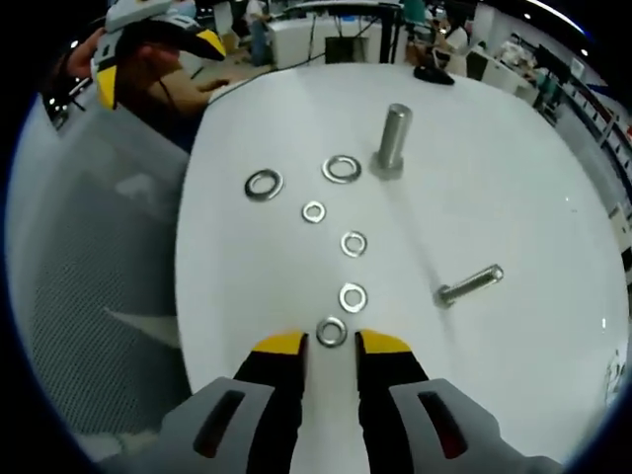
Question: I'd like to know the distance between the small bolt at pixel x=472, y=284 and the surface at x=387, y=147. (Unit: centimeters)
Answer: 12.1 cm

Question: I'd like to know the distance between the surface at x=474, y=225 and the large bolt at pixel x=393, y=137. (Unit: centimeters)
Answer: 10.8 cm

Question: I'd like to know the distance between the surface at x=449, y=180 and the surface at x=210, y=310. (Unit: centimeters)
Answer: 24.4 cm

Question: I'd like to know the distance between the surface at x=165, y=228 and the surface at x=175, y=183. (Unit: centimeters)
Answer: 5.8 cm

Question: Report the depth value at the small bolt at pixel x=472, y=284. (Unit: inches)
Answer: 3.7 in

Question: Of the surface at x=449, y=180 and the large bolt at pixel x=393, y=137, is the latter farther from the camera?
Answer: no

